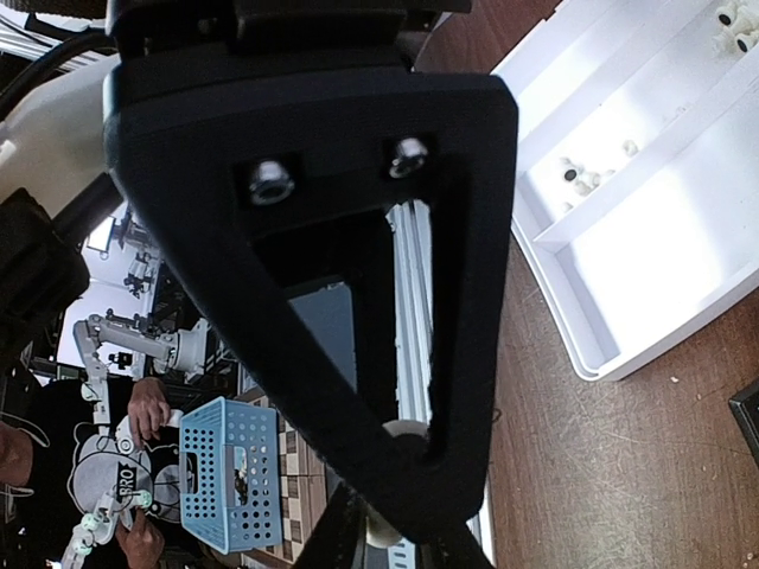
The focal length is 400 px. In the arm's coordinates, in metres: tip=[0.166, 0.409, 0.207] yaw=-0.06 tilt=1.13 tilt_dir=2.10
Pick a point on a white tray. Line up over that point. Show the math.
White tray: pixel (652, 255)
Where the gripper would land: (630, 450)
Offset right in the image ≈ 0.043 m
Offset up in the image ≈ 0.117 m
Image right, in the arm's axes = (cos(yaw), sin(yaw)) = (cos(-0.06), sin(-0.06)) = (0.998, -0.060)
Image up, in the arm's axes = (-sin(yaw), cos(yaw)) = (0.060, 0.998)
Move = offset right × image right + offset up × image up = 0.043 × (0.998, -0.060) + 0.117 × (0.060, 0.998) = (0.050, 0.114) m
Target = tip + move = (0.166, 0.409) + (0.050, 0.114) = (0.216, 0.523) m
Length of the move = √(0.050² + 0.114²) = 0.124 m
Lined up to begin with (within 0.02 m)? 0.124 ≥ 0.02, so no
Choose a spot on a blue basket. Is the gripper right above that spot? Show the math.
Blue basket: pixel (230, 503)
Where the gripper would land: (630, 450)
Offset right in the image ≈ -0.433 m
Offset up in the image ≈ -0.058 m
Image right, in the arm's axes = (cos(yaw), sin(yaw)) = (cos(-0.06), sin(-0.06)) = (0.998, -0.060)
Image up, in the arm's axes = (-sin(yaw), cos(yaw)) = (0.060, 0.998)
Move = offset right × image right + offset up × image up = -0.433 × (0.998, -0.060) + (-0.058) × (0.060, 0.998) = (-0.436, -0.032) m
Target = tip + move = (0.166, 0.409) + (-0.436, -0.032) = (-0.270, 0.377) m
Length of the move = √((-0.436)² + (-0.032)²) = 0.437 m
Lined up (within 0.02 m)? 0.437 ≥ 0.02, so no
